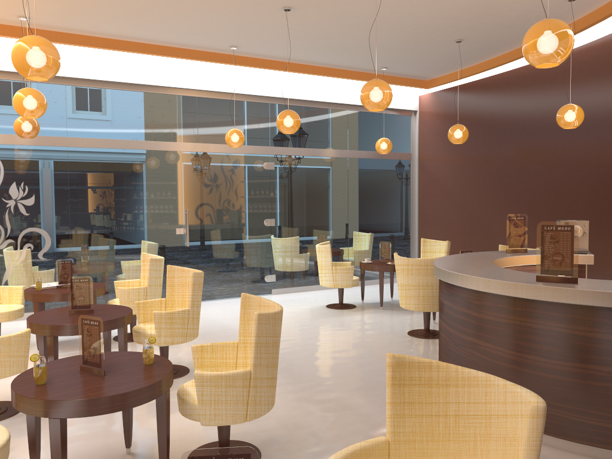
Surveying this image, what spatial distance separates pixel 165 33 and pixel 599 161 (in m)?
6.14

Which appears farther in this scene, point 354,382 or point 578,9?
point 578,9

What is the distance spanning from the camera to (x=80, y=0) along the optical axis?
6.12m

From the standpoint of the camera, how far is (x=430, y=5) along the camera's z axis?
6.36 meters

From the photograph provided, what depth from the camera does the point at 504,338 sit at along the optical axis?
12.3 feet

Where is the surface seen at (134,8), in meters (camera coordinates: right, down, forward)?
(-2.06, -2.66, 6.38)

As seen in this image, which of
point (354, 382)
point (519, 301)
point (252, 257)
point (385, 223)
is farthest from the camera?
point (385, 223)

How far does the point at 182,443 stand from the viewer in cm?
366

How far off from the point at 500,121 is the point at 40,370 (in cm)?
812

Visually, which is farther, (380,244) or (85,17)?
(380,244)

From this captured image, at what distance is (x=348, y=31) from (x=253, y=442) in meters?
5.65

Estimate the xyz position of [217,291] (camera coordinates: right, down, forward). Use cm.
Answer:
(-151, 105, 900)

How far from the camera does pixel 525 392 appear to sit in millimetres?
1840

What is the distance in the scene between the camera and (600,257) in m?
7.09

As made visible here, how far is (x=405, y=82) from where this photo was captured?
1008 centimetres

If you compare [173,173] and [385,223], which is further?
[385,223]

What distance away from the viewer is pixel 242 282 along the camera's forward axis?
30.2 feet

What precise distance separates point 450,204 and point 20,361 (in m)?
7.95

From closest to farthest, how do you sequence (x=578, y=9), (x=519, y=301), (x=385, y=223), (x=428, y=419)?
(x=428, y=419)
(x=519, y=301)
(x=578, y=9)
(x=385, y=223)

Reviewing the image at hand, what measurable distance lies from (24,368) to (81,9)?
4.38 metres

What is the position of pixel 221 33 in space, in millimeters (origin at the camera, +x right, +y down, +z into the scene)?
(-1169, -2713, 7325)

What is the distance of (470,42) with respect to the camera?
309 inches

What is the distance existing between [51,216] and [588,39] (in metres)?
8.02
